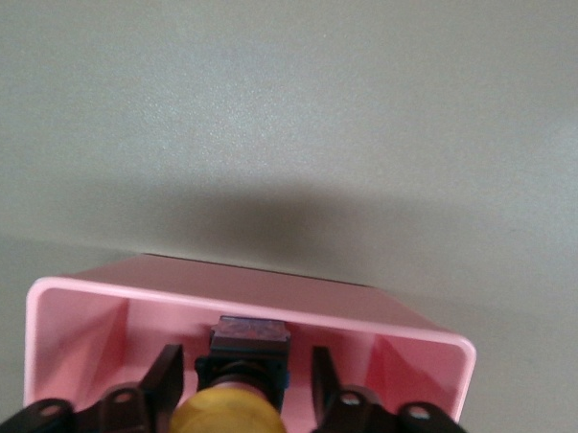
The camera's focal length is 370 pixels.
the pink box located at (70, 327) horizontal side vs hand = left
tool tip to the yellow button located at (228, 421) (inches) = 2.2
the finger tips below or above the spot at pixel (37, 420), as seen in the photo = above
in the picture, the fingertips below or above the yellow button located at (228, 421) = above
